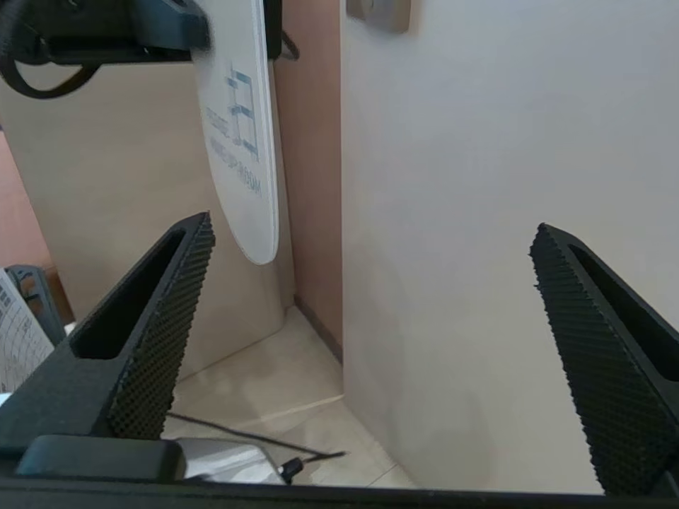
Can you tell how far the spot at (37, 186) is from the camera? Round it.

67 centimeters

Tell me how much more distant the spot at (286, 394) is than the spot at (524, 405). Round it.

52 centimeters

is the spot at (175, 22) closer than 30 centimeters to the camera

yes

Which lies at the greater depth: the spot at (375, 196) or the spot at (413, 92)?

the spot at (375, 196)

Find the depth of the spot at (400, 294). Round it.

63 centimeters

